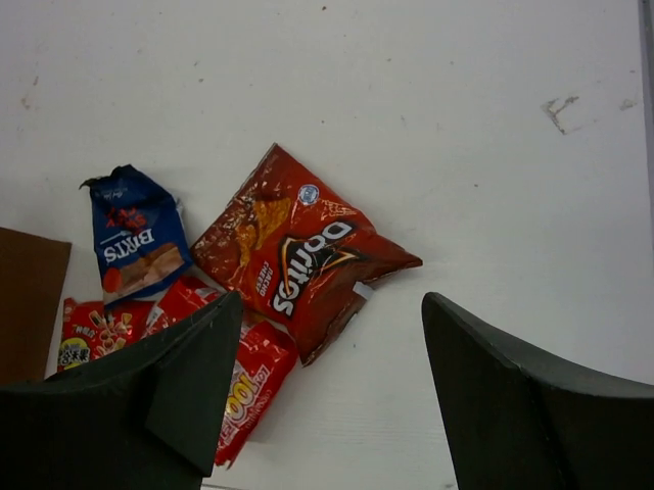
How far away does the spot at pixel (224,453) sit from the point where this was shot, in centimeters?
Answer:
38.6 centimeters
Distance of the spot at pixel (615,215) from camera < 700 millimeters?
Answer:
yes
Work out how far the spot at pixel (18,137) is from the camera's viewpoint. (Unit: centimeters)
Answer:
55.6 centimeters
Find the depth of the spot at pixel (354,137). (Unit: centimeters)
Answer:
48.5 centimeters
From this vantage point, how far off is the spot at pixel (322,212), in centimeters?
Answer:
42.7 centimeters
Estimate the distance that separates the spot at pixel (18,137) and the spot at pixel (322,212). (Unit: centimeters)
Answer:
46.4 centimeters
